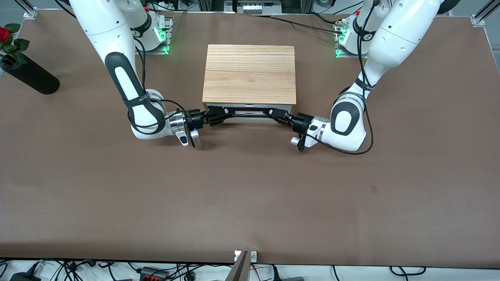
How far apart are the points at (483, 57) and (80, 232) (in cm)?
198.6
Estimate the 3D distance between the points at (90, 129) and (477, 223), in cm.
166.0
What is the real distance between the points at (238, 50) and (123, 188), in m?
0.734
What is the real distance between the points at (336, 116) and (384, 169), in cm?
45.2
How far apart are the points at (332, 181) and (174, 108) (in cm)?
76.9
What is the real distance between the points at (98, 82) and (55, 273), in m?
0.815
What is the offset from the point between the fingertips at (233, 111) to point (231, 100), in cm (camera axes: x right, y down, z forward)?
-0.5, -3.7, -3.3
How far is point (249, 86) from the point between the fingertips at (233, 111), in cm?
11.4
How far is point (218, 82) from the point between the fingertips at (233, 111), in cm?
12.3
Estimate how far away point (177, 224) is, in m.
1.004
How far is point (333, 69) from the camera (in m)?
1.231
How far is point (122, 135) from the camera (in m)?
1.129
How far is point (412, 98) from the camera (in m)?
1.182
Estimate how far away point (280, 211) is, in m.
1.019
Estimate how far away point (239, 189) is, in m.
1.048
